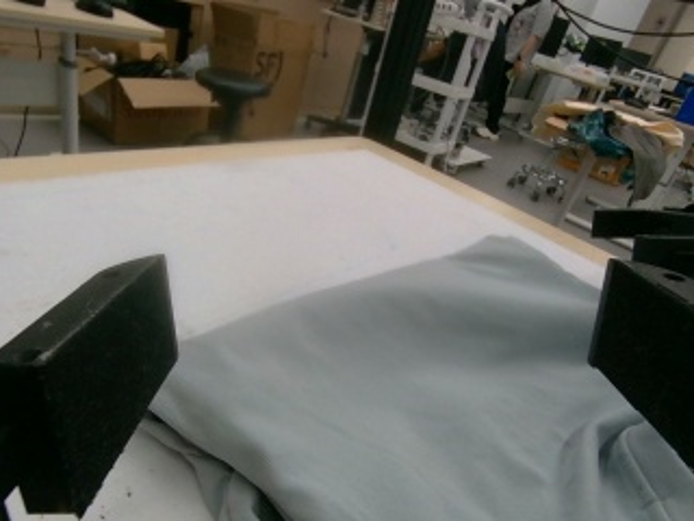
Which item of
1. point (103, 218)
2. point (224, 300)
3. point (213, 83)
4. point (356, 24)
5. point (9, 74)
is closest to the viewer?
point (224, 300)

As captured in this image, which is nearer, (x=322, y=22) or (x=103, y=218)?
(x=103, y=218)

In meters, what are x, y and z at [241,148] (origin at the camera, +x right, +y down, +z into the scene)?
(-0.132, -0.140, 0.586)

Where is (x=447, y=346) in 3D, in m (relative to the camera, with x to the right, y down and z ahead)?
(0.059, 0.050, 0.277)

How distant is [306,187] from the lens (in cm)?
47.3

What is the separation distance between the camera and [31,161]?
16.28 inches

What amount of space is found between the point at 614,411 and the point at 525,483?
74 mm

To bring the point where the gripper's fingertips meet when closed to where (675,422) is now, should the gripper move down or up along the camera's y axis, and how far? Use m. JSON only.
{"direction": "down", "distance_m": 0.018}

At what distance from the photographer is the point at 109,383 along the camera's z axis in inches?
2.84

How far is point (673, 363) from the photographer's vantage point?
0.076 m

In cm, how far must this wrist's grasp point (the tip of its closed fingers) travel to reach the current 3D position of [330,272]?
23.1

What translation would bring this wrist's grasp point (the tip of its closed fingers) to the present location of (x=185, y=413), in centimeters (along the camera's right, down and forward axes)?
(-6.9, 5.1, 6.5)

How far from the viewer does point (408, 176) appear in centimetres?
59.9

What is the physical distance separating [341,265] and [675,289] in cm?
28.3

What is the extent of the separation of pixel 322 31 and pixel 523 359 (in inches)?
121.09

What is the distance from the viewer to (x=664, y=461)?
228 mm

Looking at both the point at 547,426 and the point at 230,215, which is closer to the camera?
the point at 547,426

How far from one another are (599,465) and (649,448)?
29mm

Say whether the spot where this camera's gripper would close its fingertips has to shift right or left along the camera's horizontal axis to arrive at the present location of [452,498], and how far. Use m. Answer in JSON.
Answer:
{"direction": "right", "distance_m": 0.037}

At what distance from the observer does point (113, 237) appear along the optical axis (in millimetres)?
309

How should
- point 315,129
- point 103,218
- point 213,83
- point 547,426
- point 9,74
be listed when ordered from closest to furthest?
1. point 547,426
2. point 103,218
3. point 9,74
4. point 213,83
5. point 315,129

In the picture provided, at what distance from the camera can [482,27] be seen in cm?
266.6

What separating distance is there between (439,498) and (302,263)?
0.193 meters

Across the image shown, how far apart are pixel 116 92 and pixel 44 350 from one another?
2345 mm

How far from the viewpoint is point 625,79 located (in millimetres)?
5292

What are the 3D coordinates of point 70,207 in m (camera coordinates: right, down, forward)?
(-0.197, -0.038, 0.328)

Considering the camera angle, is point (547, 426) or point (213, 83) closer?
point (547, 426)
